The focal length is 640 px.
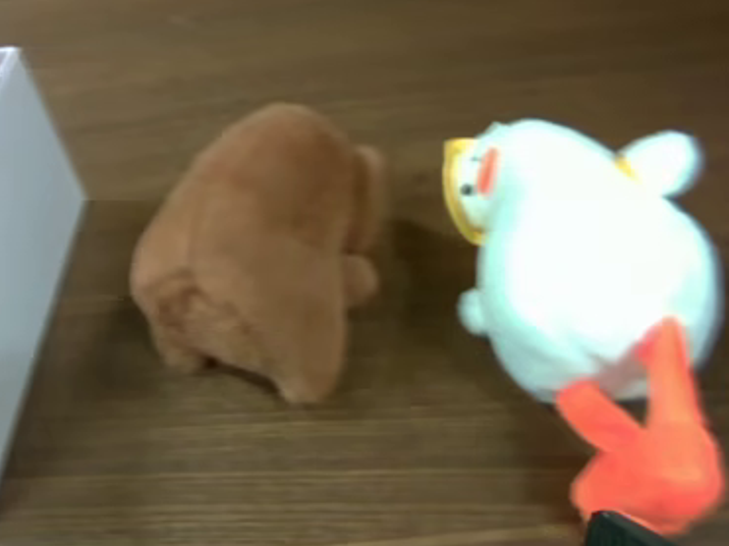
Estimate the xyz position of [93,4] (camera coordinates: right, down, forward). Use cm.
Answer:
(-22.2, -22.1, 50.5)

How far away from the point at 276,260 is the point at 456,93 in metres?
0.22

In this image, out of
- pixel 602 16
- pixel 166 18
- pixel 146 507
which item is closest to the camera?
pixel 146 507

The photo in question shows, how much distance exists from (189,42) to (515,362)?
0.35 metres

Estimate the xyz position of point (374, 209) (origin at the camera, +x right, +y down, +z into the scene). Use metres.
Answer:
(0.003, -0.027, 0.280)

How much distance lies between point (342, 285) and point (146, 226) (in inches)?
5.24

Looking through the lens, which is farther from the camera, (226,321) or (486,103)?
(486,103)

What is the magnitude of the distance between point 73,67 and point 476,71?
278mm

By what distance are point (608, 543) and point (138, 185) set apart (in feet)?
1.03

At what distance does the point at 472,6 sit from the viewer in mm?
463

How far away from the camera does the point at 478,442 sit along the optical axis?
24.0 cm

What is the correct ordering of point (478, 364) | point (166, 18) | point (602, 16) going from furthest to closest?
1. point (166, 18)
2. point (602, 16)
3. point (478, 364)

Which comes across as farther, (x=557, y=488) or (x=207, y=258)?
(x=557, y=488)

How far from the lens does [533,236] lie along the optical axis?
0.22 m

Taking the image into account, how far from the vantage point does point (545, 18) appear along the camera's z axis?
44.7 cm

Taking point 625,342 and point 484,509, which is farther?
point 484,509

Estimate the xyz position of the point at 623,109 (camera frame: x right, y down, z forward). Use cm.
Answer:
(14.1, -9.0, 37.5)

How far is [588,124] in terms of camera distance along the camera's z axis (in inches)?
14.44

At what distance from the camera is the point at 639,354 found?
20.1 centimetres

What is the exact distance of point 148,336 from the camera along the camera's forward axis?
27.4 centimetres

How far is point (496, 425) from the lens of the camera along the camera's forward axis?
244mm

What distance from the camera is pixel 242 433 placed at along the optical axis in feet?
0.79

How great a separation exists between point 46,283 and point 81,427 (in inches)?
3.04
